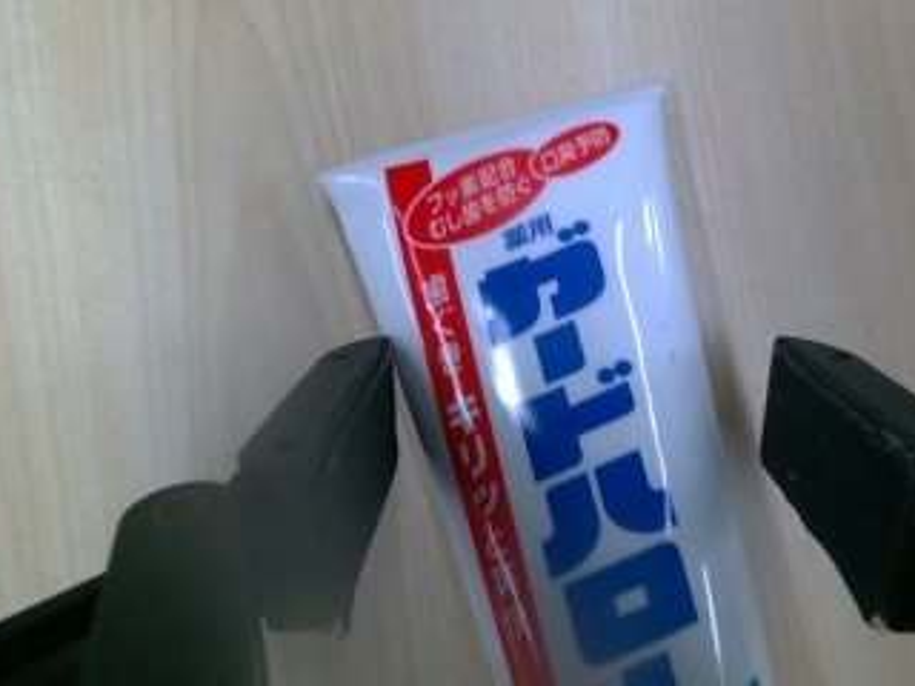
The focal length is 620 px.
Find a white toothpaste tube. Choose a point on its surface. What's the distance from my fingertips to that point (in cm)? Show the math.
Where the fingertips would meet: pixel (574, 378), depth ≈ 11.2 cm
White toothpaste tube: pixel (564, 415), depth ≈ 9.2 cm
Forward = object depth - fingertip depth = 9.2 - 11.2 = -2.0 cm
Right of the fingertips ≈ -0.3 cm
Down from the fingertips ≈ 0.4 cm
Straight-line distance = √(forward² + right² + down²) = √((-2.0)² + (-0.3)² + 0.4²) = 2.1 cm
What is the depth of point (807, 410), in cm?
8.4
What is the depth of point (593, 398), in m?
0.09
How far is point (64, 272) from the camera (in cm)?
11.9
